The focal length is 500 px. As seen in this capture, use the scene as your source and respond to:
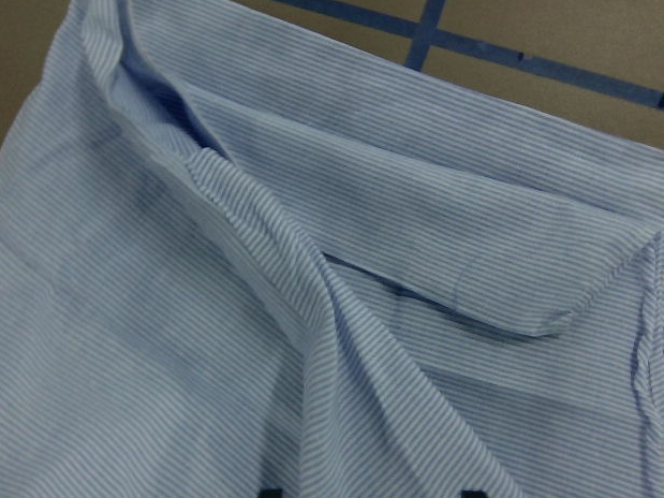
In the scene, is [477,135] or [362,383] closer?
[362,383]

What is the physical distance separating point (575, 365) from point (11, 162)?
27.4cm

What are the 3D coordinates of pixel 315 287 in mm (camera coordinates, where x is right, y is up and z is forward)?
(-7, -16, 204)

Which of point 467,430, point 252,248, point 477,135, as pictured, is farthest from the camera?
point 477,135

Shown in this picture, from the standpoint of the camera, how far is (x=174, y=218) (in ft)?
0.777

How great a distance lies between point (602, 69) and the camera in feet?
0.829

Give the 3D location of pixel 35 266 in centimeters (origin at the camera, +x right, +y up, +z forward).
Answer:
(-13.5, -0.8, 22.4)

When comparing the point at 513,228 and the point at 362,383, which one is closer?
the point at 362,383

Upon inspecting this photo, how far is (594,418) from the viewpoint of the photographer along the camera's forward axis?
8.62 inches

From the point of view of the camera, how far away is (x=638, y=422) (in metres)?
0.217

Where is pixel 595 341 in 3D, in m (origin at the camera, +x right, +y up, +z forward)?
(0.120, -0.042, 0.227)

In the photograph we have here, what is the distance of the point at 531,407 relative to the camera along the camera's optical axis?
0.728 feet

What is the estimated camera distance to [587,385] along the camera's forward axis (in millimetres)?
222

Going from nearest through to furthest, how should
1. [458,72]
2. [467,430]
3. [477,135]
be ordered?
[467,430] → [477,135] → [458,72]

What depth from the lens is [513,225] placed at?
227 mm

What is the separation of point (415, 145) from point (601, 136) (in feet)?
0.271

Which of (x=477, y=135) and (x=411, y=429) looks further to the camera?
(x=477, y=135)

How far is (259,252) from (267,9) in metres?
0.144

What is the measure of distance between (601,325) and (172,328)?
0.648ft

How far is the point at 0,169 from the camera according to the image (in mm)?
229

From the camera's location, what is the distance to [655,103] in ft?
0.815

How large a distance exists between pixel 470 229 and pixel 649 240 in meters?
0.073

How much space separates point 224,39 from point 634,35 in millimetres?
210
